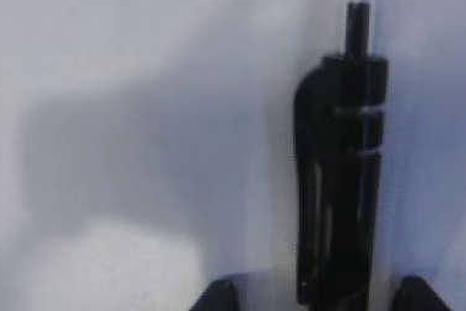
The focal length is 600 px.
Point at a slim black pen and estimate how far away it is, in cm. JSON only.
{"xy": [339, 118], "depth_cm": 10.3}
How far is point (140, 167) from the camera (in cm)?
11.5
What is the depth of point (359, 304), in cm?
11.4
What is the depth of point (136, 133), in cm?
11.4
